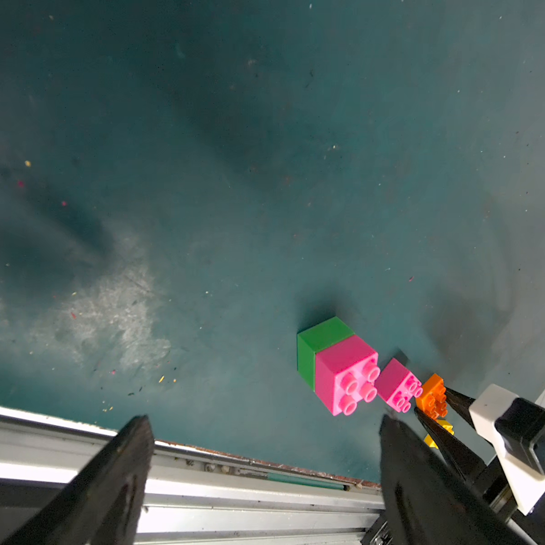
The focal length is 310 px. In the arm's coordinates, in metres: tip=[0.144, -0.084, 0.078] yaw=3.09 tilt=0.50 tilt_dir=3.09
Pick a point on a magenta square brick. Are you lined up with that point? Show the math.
Magenta square brick: at (347, 369)
Going straight down, the gripper lands at: (198, 309)
Error right in the image ≈ 0.068 m
Error up in the image ≈ -0.038 m
Image right, in the arm's axes = (cos(yaw), sin(yaw)) = (cos(3.09), sin(3.09)) = (-0.999, 0.052)
Image up, in the arm's axes = (-sin(yaw), cos(yaw)) = (-0.052, -0.999)
Move = error right × image right + error up × image up = 0.068 × (-0.999, 0.052) + (-0.038) × (-0.052, -0.999) = (-0.066, 0.041) m
Goal = tip + move = (0.144, -0.084) + (-0.066, 0.041) = (0.078, -0.043) m
Length of the move = √((-0.066)² + 0.041²) = 0.078 m
Lined up (within 0.02 m)? 0.078 ≥ 0.02, so no
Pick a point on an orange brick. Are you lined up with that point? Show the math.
Orange brick: at (432, 402)
Going straight down, the gripper lands at: (198, 309)
Error right in the image ≈ 0.225 m
Error up in the image ≈ -0.178 m
Image right, in the arm's axes = (cos(yaw), sin(yaw)) = (cos(3.09), sin(3.09)) = (-0.999, 0.052)
Image up, in the arm's axes = (-sin(yaw), cos(yaw)) = (-0.052, -0.999)
Move = error right × image right + error up × image up = 0.225 × (-0.999, 0.052) + (-0.178) × (-0.052, -0.999) = (-0.216, 0.190) m
Goal = tip + move = (0.144, -0.084) + (-0.216, 0.190) = (-0.072, 0.106) m
Length of the move = √((-0.216)² + 0.190²) = 0.288 m
Lined up (within 0.02 m)? 0.288 ≥ 0.02, so no
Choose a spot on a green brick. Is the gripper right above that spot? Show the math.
Green brick: at (323, 335)
Going straight down, the gripper lands at: (198, 309)
Error right in the image ≈ 0.073 m
Error up in the image ≈ -0.037 m
Image right, in the arm's axes = (cos(yaw), sin(yaw)) = (cos(3.09), sin(3.09)) = (-0.999, 0.052)
Image up, in the arm's axes = (-sin(yaw), cos(yaw)) = (-0.052, -0.999)
Move = error right × image right + error up × image up = 0.073 × (-0.999, 0.052) + (-0.037) × (-0.052, -0.999) = (-0.071, 0.041) m
Goal = tip + move = (0.144, -0.084) + (-0.071, 0.041) = (0.073, -0.043) m
Length of the move = √((-0.071)² + 0.041²) = 0.082 m
Lined up (within 0.02 m)? 0.082 ≥ 0.02, so no
